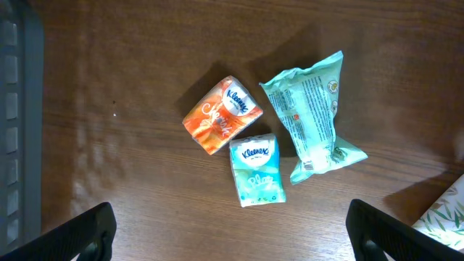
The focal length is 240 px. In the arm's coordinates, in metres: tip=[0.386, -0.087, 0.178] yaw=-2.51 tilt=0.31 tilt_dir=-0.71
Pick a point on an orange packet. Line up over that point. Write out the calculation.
Orange packet: pixel (226, 111)
Spot straight below the gripper: (243, 138)
Error right in the image ≈ -0.018 m
Error up in the image ≈ 0.029 m
Image right, in the arm's axes = (cos(yaw), sin(yaw)) = (cos(-2.51), sin(-2.51)) = (-0.807, -0.590)
Image up, in the arm's axes = (-sin(yaw), cos(yaw)) = (0.590, -0.807)
Move = error right · image right + error up · image up = -0.018 · (-0.807, -0.590) + 0.029 · (0.590, -0.807) = (0.032, -0.013) m
Goal = tip + move = (0.386, -0.087) + (0.032, -0.013) = (0.418, -0.100) m
Length of the move = √(0.032² + (-0.013)²) = 0.035 m
Lined up before moving (within 0.02 m)? 0.035 ≥ 0.02, so no
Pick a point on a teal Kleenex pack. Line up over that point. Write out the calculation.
Teal Kleenex pack: pixel (254, 149)
Spot straight below the gripper: (243, 138)
Error right in the image ≈ 0.012 m
Error up in the image ≈ -0.011 m
Image right, in the arm's axes = (cos(yaw), sin(yaw)) = (cos(-2.51), sin(-2.51)) = (-0.807, -0.590)
Image up, in the arm's axes = (-sin(yaw), cos(yaw)) = (0.590, -0.807)
Move = error right · image right + error up · image up = 0.012 · (-0.807, -0.590) + (-0.011) · (0.590, -0.807) = (-0.016, 0.002) m
Goal = tip + move = (0.386, -0.087) + (-0.016, 0.002) = (0.370, -0.085) m
Length of the move = √((-0.016)² + 0.002²) = 0.016 m
Lined up before moving (within 0.02 m)? 0.016 < 0.02, so yes
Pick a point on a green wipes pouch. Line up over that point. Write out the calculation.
Green wipes pouch: pixel (301, 90)
Spot straight below the gripper: (243, 138)
Error right in the image ≈ 0.054 m
Error up in the image ≈ 0.051 m
Image right, in the arm's axes = (cos(yaw), sin(yaw)) = (cos(-2.51), sin(-2.51)) = (-0.807, -0.590)
Image up, in the arm's axes = (-sin(yaw), cos(yaw)) = (0.590, -0.807)
Move = error right · image right + error up · image up = 0.054 · (-0.807, -0.590) + 0.051 · (0.590, -0.807) = (-0.013, -0.073) m
Goal = tip + move = (0.386, -0.087) + (-0.013, -0.073) = (0.373, -0.160) m
Length of the move = √((-0.013)² + (-0.073)²) = 0.074 m
Lined up before moving (within 0.02 m)? 0.074 ≥ 0.02, so no
